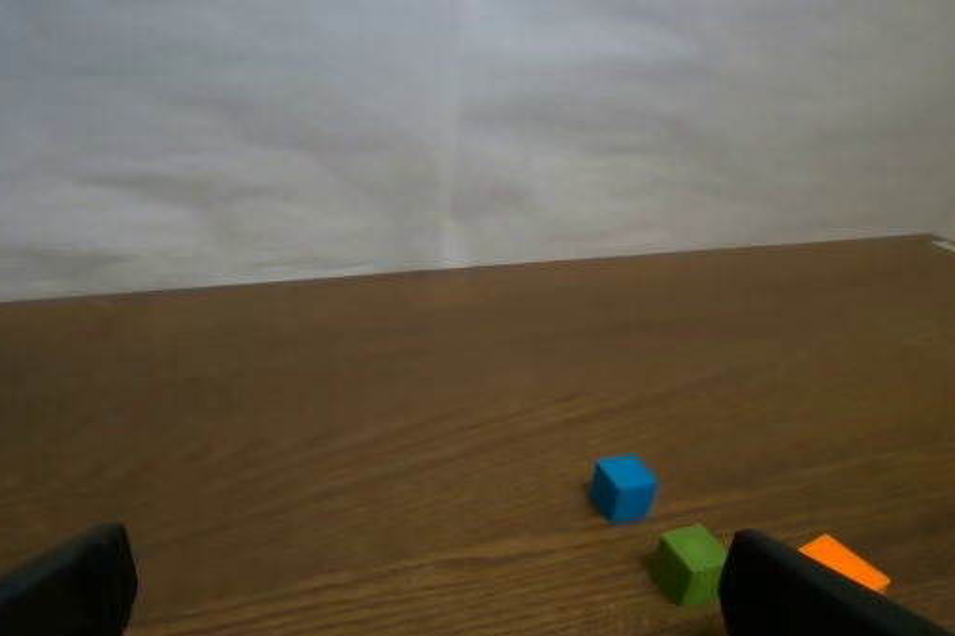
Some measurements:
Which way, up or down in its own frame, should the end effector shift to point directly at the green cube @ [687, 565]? You'd move down.
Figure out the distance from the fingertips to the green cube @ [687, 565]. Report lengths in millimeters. It's 259 mm.
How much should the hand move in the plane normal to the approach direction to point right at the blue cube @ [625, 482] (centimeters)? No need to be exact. It's 11 cm right and 16 cm down in the gripper's frame.
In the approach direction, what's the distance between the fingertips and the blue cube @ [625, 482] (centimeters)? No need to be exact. 22 cm forward.
